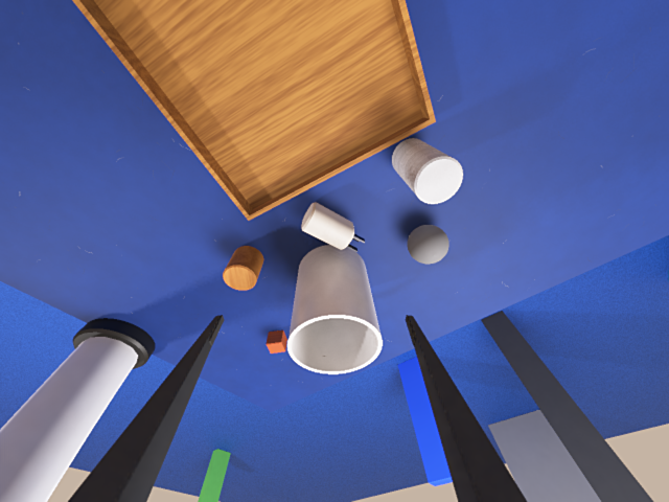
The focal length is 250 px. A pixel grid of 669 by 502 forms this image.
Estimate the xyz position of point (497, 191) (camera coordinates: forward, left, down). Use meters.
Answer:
(0.243, -0.160, -0.058)

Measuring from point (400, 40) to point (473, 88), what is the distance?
0.225 feet

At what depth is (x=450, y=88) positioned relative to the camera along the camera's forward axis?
0.636ft

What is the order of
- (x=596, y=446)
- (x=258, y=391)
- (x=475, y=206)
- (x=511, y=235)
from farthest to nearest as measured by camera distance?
(x=596, y=446) → (x=258, y=391) → (x=511, y=235) → (x=475, y=206)

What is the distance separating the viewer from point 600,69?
190 mm

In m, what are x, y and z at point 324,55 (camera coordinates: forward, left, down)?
(0.178, 0.007, -0.141)

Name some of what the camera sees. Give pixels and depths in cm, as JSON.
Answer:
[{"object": "plug", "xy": [329, 227], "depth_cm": 22.5}, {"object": "block", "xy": [276, 341], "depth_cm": 33.1}, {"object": "ball", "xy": [428, 244], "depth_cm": 23.2}, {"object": "cylinder", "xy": [427, 170], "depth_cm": 16.0}, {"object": "tray", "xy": [273, 84], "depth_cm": 18.6}, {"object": "mug", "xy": [333, 296], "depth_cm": 20.4}]

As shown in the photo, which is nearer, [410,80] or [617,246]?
[410,80]

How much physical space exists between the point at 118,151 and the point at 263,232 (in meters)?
0.138

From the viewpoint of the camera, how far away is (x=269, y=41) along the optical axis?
0.567 ft

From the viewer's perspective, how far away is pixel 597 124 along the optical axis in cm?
21.2

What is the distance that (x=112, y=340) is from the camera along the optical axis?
31.4 cm

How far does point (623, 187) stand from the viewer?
244 mm

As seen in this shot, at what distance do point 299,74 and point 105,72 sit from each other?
14.3 centimetres

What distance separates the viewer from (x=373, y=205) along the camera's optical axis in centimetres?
24.7

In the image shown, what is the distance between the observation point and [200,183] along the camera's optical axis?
229 millimetres

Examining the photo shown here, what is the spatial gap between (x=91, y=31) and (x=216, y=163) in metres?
0.109

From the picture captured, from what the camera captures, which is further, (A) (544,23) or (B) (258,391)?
(B) (258,391)
